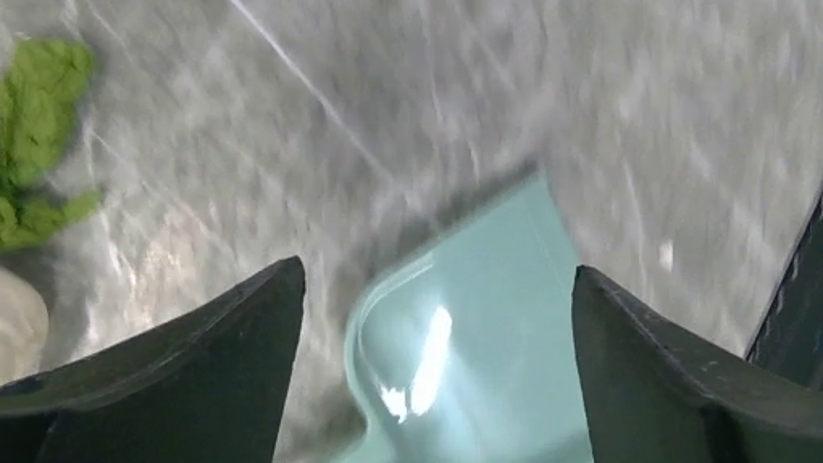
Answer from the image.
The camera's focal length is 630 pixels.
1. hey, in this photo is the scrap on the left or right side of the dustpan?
left
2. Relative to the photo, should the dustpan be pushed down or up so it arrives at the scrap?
up
